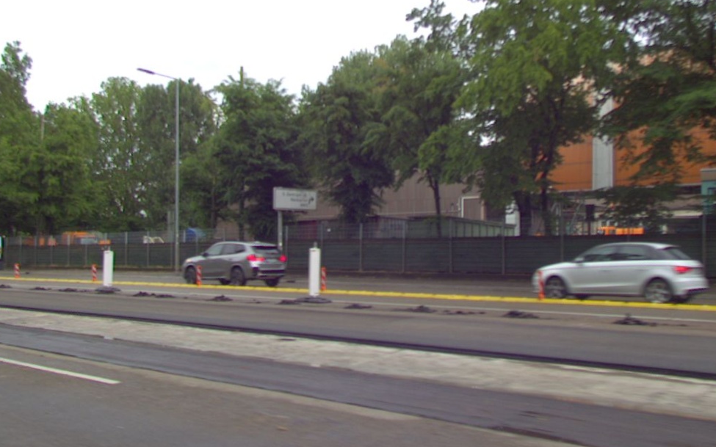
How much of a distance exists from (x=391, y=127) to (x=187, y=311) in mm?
17932

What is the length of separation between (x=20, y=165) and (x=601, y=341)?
51.3 meters

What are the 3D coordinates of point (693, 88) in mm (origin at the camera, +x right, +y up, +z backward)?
(10182, 3977, -22404)

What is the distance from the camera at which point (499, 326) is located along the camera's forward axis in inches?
419

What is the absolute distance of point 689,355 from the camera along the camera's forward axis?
7.98 metres

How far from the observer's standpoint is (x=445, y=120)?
27031 mm

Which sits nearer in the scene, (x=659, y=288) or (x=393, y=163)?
(x=659, y=288)

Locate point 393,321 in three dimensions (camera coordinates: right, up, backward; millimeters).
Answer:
(563, -1496, -11423)

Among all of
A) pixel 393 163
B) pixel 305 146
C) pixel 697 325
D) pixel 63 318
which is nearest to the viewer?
pixel 697 325

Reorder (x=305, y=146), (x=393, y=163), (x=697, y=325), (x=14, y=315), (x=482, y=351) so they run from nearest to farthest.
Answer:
(x=482, y=351) < (x=697, y=325) < (x=14, y=315) < (x=393, y=163) < (x=305, y=146)

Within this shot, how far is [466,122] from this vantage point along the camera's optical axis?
26592mm

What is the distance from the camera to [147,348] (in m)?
9.97

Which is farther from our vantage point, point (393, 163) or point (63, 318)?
point (393, 163)

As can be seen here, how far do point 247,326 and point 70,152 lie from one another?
45.4 metres

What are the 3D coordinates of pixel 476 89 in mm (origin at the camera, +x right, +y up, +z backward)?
(3869, 4249, -24048)

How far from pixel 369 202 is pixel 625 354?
91.2 feet

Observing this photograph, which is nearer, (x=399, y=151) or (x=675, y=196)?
(x=675, y=196)

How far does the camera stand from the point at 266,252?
25.1m

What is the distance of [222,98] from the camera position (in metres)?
44.4

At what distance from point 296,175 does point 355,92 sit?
5178mm

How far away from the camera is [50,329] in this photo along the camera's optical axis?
12.3m

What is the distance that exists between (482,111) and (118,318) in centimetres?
1486

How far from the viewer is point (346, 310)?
43.7 feet
